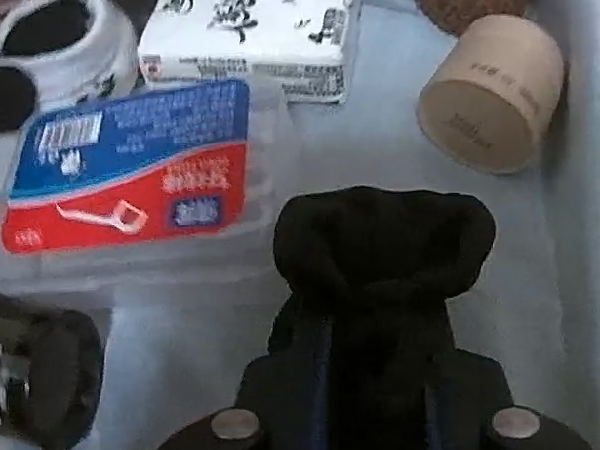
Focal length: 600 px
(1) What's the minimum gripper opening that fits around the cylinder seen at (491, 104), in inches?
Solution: Looks like 1.3 in.
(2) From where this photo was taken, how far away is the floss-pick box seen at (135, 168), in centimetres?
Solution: It's 12.6 cm away.
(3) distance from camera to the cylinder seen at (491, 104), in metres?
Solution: I'd estimate 0.143 m.
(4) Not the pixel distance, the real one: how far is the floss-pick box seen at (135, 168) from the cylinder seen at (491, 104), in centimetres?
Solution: The distance is about 8.5 cm.
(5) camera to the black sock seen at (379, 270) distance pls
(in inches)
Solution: Depth: 4.4 in.
